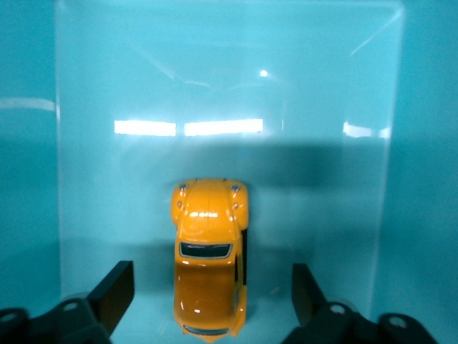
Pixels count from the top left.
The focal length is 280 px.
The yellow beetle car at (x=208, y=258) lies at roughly 16 cm from the camera.
